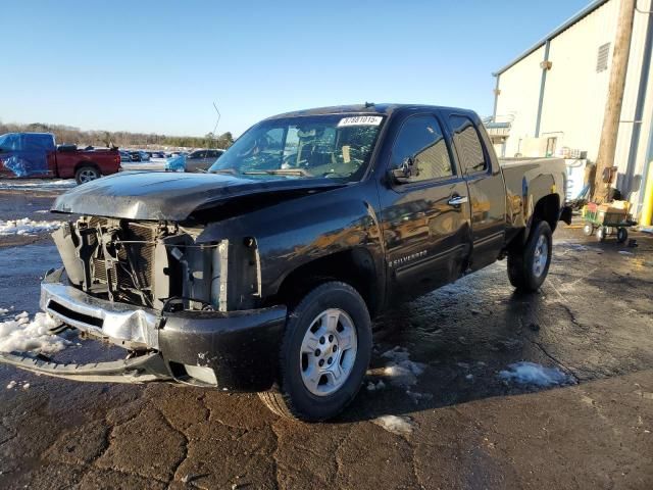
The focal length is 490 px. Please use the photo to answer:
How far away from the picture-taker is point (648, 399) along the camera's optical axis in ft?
11.0

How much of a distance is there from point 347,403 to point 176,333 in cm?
125

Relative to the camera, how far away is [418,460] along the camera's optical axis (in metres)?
2.66

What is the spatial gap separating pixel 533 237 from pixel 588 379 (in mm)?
2294

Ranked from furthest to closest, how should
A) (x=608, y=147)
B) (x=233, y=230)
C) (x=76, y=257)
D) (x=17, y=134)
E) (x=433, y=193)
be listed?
(x=17, y=134) → (x=608, y=147) → (x=433, y=193) → (x=76, y=257) → (x=233, y=230)

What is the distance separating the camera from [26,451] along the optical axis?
2.69m

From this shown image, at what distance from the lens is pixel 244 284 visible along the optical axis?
99.7 inches

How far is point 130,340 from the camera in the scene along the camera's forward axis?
8.55ft

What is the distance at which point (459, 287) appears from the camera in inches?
245

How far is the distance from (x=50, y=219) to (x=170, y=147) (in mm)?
48844

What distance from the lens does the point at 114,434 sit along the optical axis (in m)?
2.88

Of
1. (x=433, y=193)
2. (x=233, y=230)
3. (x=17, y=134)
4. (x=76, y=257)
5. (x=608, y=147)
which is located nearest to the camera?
(x=233, y=230)

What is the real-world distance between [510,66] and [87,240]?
2734 centimetres

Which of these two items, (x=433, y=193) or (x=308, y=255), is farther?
(x=433, y=193)

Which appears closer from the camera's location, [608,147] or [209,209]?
[209,209]

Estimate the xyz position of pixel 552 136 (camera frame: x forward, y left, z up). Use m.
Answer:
(18.80, -8.66, 4.17)

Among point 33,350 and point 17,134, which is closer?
point 33,350

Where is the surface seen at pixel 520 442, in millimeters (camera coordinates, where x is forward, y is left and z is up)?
(2846, -1128, -1146)

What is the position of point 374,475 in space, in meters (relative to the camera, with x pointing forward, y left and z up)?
(2.53, -0.25, -1.19)

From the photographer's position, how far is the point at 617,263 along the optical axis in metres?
7.73

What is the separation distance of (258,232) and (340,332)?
942mm

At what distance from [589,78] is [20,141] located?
19.6 metres

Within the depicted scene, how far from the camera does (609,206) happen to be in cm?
946
